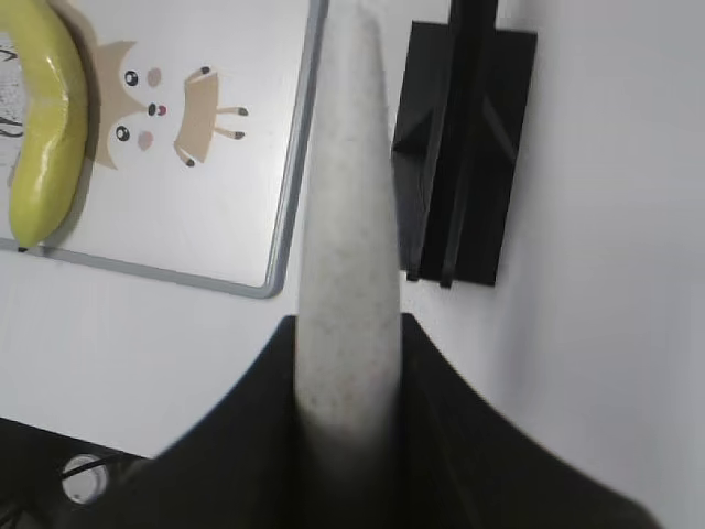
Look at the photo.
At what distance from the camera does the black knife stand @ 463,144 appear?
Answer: about 22.3 cm
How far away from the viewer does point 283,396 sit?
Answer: about 8.5 cm
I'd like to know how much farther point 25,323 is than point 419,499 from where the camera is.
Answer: about 31.3 cm
